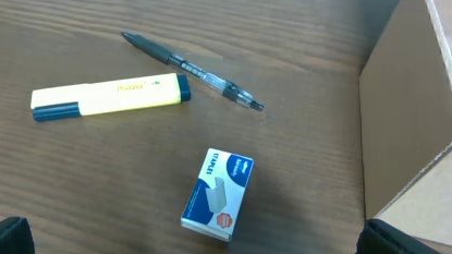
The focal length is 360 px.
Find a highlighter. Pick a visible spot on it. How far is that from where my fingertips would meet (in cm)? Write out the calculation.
Where the fingertips would meet: pixel (188, 238), depth ≈ 9.5 cm
Highlighter: pixel (144, 92), depth ≈ 26.6 cm
Forward = object depth - fingertip depth = 26.6 - 9.5 = 17.1 cm
Right of the fingertips ≈ -3.5 cm
Down from the fingertips ≈ -4.9 cm
Total distance = √(forward² + right² + down²) = √(17.1² + (-3.5)² + (-4.9)²) = 18.1 cm
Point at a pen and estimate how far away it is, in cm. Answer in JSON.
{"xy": [229, 89], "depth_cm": 27.9}
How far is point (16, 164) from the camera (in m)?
0.24
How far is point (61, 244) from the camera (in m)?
0.21
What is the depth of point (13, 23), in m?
0.33
